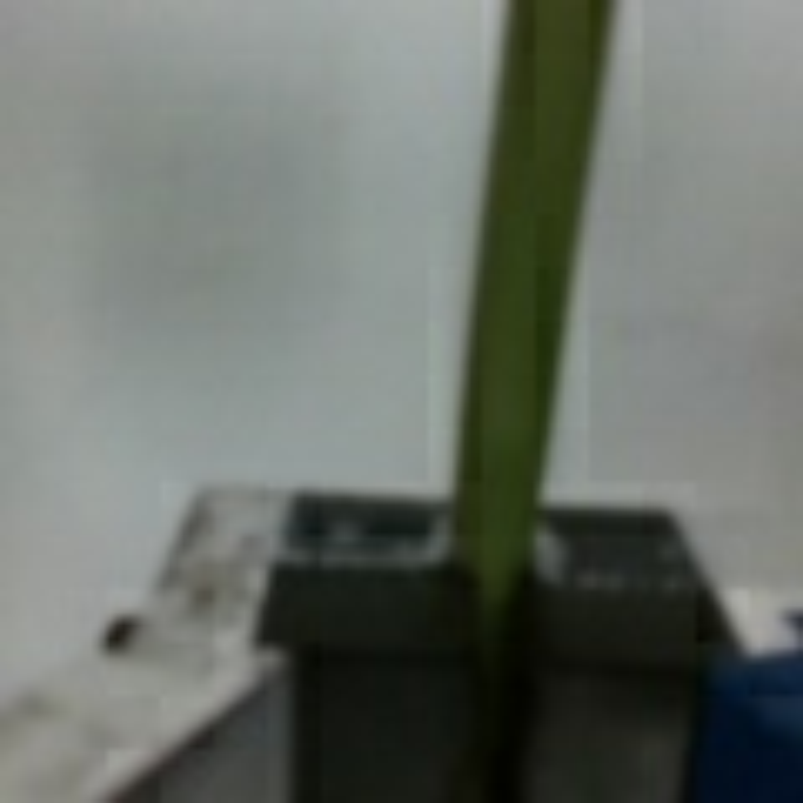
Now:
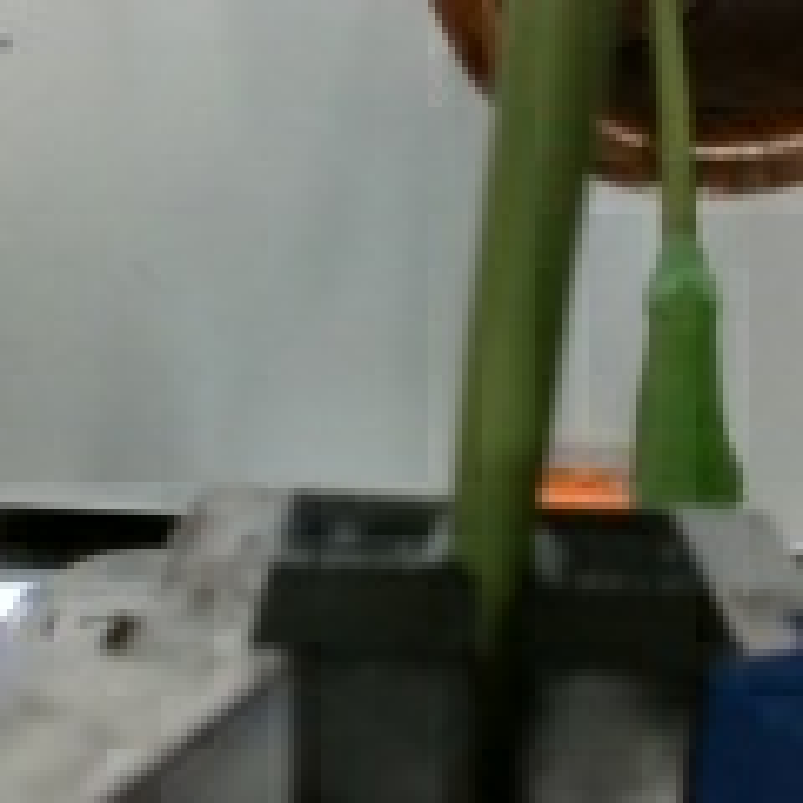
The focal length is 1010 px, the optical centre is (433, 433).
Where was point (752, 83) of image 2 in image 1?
out of view
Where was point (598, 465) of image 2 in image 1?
out of view
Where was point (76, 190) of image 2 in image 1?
out of view
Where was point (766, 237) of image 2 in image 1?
out of view
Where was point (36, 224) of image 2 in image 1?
out of view
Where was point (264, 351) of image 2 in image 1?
out of view
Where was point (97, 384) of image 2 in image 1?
out of view
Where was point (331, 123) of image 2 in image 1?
out of view
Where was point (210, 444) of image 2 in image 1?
out of view
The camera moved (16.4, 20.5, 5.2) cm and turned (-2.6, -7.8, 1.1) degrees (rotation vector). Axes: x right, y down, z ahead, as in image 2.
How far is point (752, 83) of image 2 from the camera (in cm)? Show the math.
Match in image 1: out of view, so can't triangulate
Depth by eye ≈ 17.5 cm
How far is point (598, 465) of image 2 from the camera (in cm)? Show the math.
Match in image 1: out of view, so can't triangulate
Depth by eye ≈ 33.1 cm
